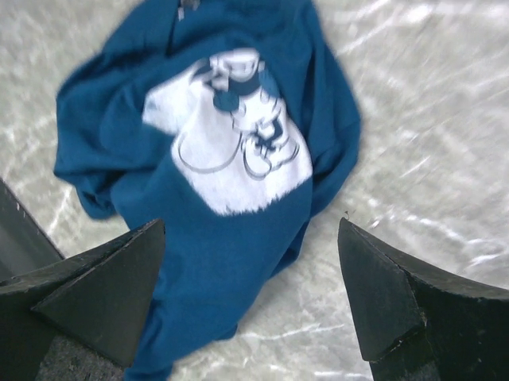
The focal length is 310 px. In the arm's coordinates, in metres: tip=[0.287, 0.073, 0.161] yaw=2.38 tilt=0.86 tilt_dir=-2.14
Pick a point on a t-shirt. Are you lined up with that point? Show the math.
T-shirt: at (231, 143)
Where the gripper would land if it went straight down: (281, 209)
Error right in the picture ≈ -0.036 m
Error up in the picture ≈ 0.050 m
Picture right, in the arm's axes = (cos(yaw), sin(yaw)) = (cos(2.38), sin(2.38)) = (-0.724, 0.690)
Picture up, in the arm's axes = (-sin(yaw), cos(yaw)) = (-0.690, -0.724)
Move = error right * picture right + error up * picture up = -0.036 * (-0.724, 0.690) + 0.050 * (-0.690, -0.724) = (-0.008, -0.061) m
Goal = tip + move = (0.287, 0.073) + (-0.008, -0.061) = (0.279, 0.012) m
Distance to move = sqrt((-0.008)^2 + (-0.061)^2) = 0.062 m
Lined up (within 0.02 m)? 0.062 >= 0.02, so no
